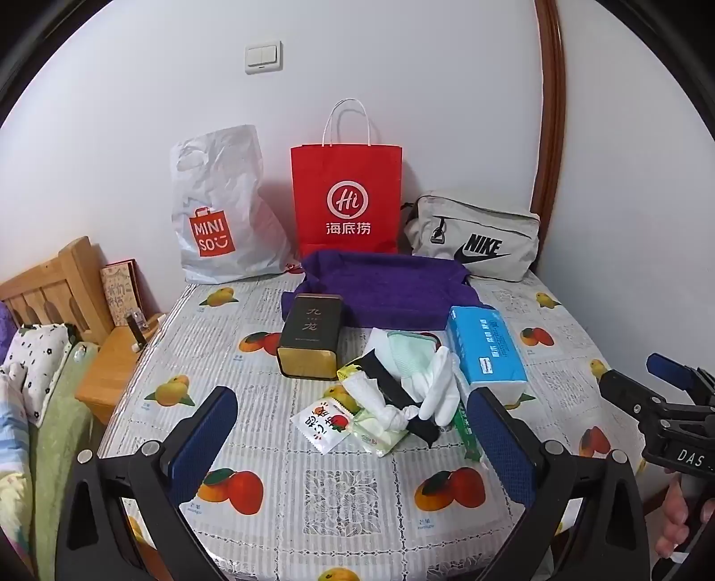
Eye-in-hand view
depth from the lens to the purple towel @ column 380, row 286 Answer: 560 millimetres
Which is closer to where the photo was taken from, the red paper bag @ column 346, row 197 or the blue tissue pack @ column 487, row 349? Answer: the blue tissue pack
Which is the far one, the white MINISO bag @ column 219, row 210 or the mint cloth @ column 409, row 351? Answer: the white MINISO bag
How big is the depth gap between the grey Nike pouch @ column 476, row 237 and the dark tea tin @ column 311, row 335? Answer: 219 millimetres
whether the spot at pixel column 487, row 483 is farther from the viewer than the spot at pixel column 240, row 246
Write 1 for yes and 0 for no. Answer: 0
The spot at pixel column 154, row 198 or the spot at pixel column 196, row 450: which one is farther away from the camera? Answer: the spot at pixel column 154, row 198
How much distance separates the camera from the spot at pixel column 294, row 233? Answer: 664 millimetres
